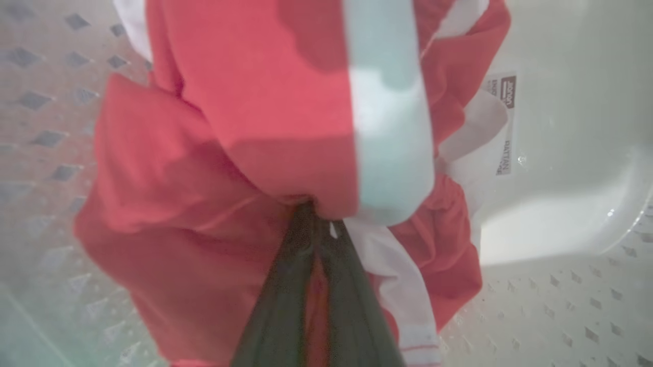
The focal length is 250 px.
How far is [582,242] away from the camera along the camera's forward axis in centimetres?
15.6

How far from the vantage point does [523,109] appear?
0.473 ft

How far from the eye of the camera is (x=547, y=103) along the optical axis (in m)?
0.141

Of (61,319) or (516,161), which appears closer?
(61,319)

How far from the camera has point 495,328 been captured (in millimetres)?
153

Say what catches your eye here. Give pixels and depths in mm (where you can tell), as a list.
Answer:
- basket [571,214]: 155 mm
- clothes [286,101]
- white label sticker [509,145]

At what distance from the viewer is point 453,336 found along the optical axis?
0.511 ft

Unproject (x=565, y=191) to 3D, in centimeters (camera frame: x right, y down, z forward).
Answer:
(15.0, 1.0, 15.3)

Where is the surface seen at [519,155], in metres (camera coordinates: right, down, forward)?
(0.119, -0.013, 0.153)

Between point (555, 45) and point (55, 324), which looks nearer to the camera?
point (55, 324)

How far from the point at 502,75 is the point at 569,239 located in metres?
0.118

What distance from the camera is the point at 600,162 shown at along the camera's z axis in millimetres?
138

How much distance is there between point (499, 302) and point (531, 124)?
11.8cm

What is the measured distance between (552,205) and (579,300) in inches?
2.31

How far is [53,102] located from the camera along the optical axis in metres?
0.088

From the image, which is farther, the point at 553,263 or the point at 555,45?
the point at 553,263

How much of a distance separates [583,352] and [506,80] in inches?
6.05

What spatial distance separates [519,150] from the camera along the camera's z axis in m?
0.152
